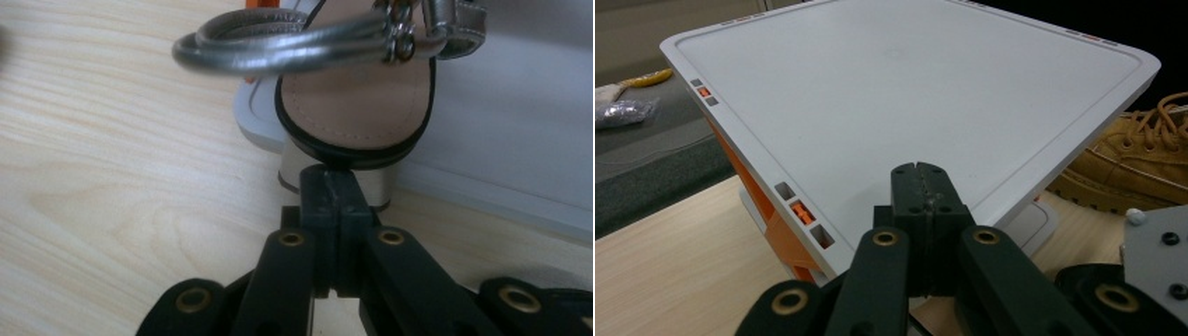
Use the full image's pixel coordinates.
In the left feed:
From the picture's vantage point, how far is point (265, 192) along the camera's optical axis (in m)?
0.160

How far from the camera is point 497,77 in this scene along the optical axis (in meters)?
0.165

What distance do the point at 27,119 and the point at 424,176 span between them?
0.237 meters

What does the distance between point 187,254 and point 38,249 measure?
3.17 inches

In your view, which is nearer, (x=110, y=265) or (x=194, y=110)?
(x=110, y=265)

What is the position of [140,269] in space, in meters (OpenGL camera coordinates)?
(-0.077, -0.050, -0.149)

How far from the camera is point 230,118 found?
17.9 centimetres

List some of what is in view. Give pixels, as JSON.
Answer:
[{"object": "silver-strapped sandal", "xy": [353, 105]}]

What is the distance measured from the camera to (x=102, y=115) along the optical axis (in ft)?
0.612

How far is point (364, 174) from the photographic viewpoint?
0.099 meters

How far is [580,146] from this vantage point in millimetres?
146

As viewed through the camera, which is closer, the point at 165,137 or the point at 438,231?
the point at 438,231

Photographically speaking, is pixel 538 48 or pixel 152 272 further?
pixel 538 48

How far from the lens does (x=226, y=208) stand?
0.158m

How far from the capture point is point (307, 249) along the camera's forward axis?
2.64 inches

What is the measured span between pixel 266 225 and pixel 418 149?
0.280 ft

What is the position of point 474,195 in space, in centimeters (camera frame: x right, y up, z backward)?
(8.3, -1.3, -14.0)

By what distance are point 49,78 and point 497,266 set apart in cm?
28.4
